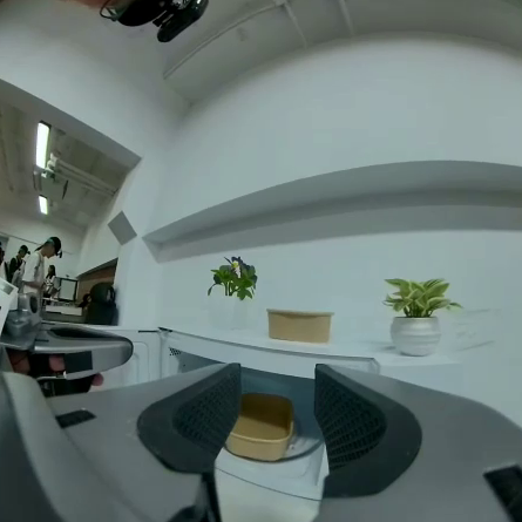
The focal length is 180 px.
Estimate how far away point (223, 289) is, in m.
0.379
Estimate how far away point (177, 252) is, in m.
1.079
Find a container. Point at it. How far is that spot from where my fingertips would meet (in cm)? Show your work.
Where the fingertips would meet: at (263, 359), depth ≈ 10.7 cm
Container: at (292, 326), depth ≈ 26.4 cm
Ahead = object depth − fingertip depth = 26.4 − 10.7 = 15.7 cm
Right of the fingertips ≈ 3.5 cm
Down from the fingertips ≈ 2.4 cm
Straight-line distance = √(ahead² + right² + down²) = √(15.7² + 3.5² + 2.4²) = 16.3 cm
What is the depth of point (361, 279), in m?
0.559
